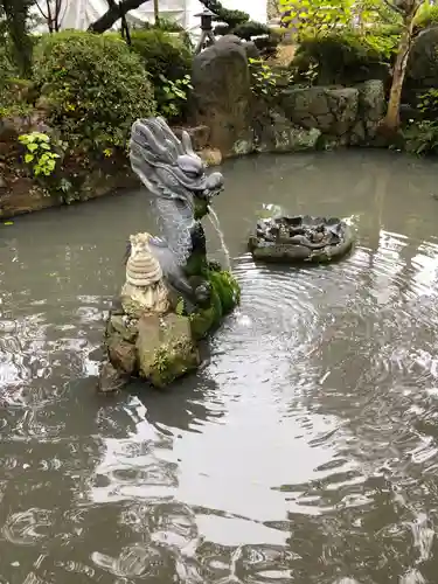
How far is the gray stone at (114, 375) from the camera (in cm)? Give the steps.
Endpoints: (107, 360), (107, 392)
True span ≈ 22.7 cm
Span in pixels = 392 - 360 = 32 px
Focal length ≈ 610 px
Depth = focal length · true span / span in pixels = 610 · 22.7 / 32 = 432.7 cm
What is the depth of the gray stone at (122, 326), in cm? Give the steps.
Endpoints: (108, 329), (137, 329)
True span ≈ 20.5 cm
Span in pixels = 137 - 108 = 29 px
Depth = focal length · true span / span in pixels = 610 · 20.5 / 29 = 431.2 cm
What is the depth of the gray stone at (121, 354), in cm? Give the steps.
Endpoints: (114, 333), (131, 375)
True span ≈ 31.2 cm
Span in pixels = √((131 - 114)² + (375 - 333)²) = 45 px
Depth = focal length · true span / span in pixels = 610 · 31.2 / 45 = 422.9 cm
